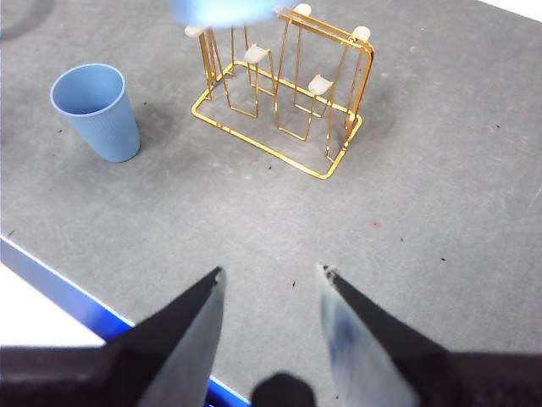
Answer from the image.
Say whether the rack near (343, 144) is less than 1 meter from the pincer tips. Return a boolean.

true

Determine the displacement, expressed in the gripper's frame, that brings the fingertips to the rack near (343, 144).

right: 9.3 cm / down: 4.5 cm / forward: 41.1 cm

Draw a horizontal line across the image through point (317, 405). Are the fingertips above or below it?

above

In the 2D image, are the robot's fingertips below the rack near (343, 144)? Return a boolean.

true

